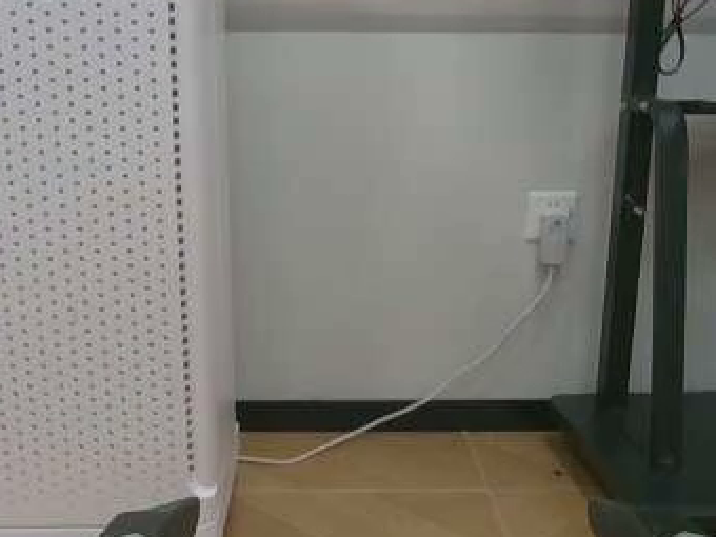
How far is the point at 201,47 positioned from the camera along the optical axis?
2.862 feet

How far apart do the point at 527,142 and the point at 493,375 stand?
0.41 metres

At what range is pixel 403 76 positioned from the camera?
137.3 cm

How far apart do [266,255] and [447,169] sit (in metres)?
0.34

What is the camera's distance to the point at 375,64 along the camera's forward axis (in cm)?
136.8

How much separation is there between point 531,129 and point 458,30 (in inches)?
7.95

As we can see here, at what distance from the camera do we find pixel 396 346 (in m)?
1.47

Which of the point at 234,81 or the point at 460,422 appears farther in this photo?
the point at 460,422

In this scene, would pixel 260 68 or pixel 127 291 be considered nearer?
pixel 127 291

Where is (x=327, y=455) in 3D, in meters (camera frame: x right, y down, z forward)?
(-0.051, 0.317, 1.383)

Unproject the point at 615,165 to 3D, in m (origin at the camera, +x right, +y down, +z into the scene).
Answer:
(0.436, -0.173, 1.414)

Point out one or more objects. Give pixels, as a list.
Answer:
- white cable (415,405)

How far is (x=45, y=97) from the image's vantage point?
852mm

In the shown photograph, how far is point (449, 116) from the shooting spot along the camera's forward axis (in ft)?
4.56

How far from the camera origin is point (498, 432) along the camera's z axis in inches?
58.41

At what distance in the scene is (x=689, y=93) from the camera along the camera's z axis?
1.40 m

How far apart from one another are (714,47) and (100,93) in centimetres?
101.5
